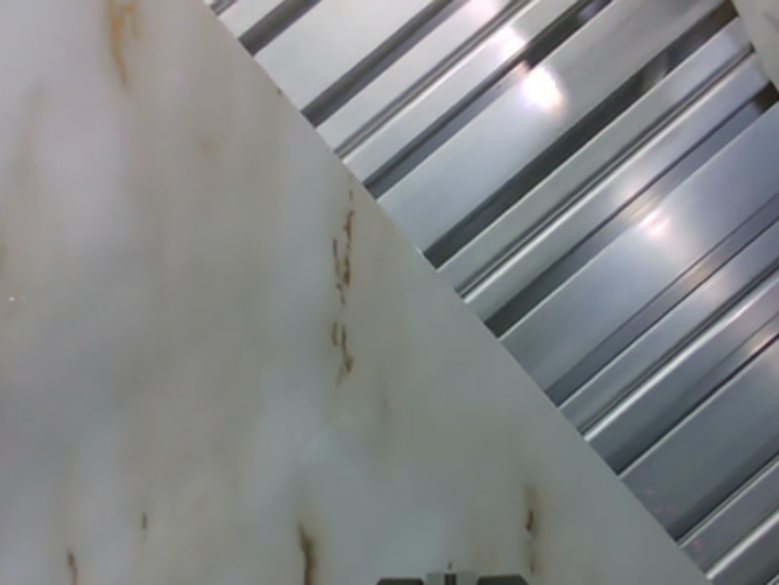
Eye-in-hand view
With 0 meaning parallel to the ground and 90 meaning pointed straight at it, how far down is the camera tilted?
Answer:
85°
